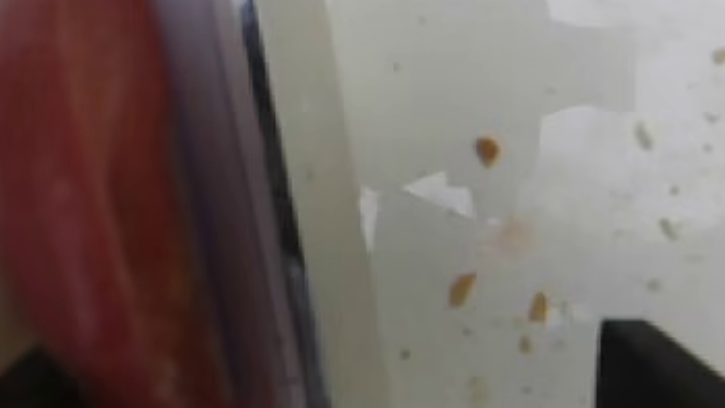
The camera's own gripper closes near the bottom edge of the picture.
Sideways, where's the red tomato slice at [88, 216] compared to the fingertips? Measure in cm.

2.5 centimetres to the left

